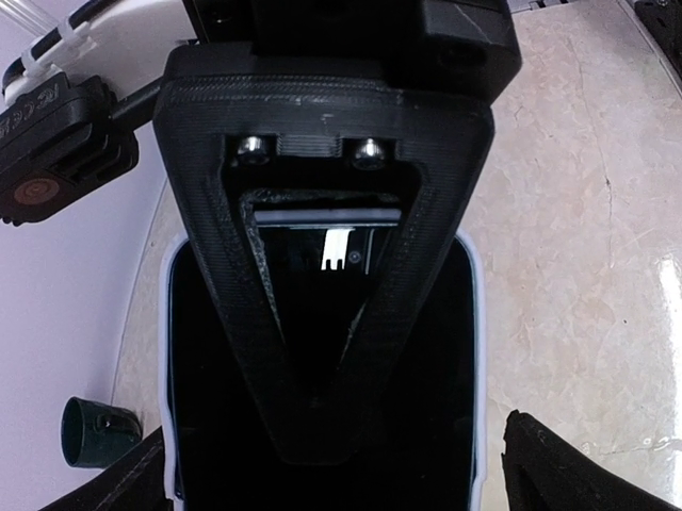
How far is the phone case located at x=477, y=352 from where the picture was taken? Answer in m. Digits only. 0.078
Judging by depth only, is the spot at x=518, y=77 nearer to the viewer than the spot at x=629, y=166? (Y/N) N.
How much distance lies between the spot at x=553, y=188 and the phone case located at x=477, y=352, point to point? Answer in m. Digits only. 0.225
